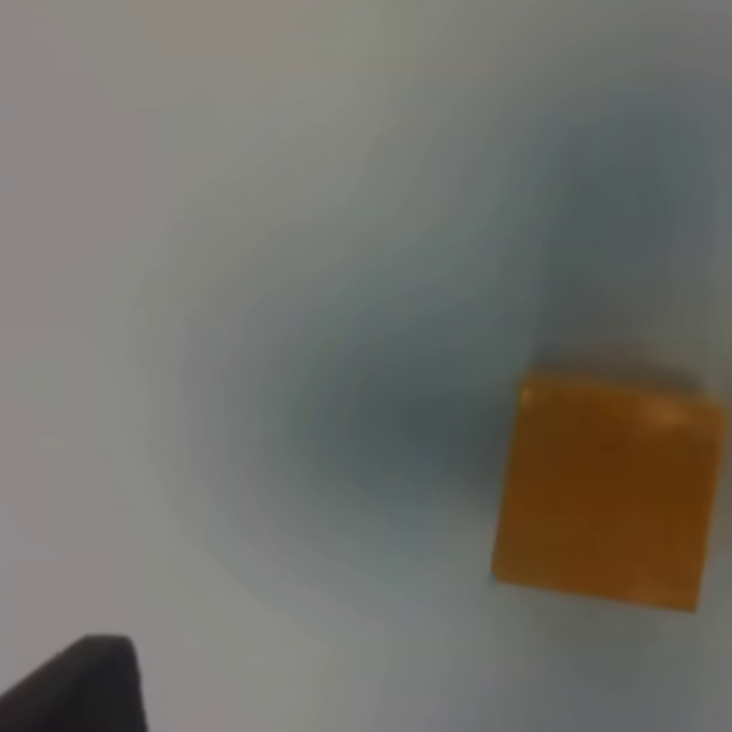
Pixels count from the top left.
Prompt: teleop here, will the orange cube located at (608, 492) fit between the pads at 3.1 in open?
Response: yes

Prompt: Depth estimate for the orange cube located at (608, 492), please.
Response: about 216 mm

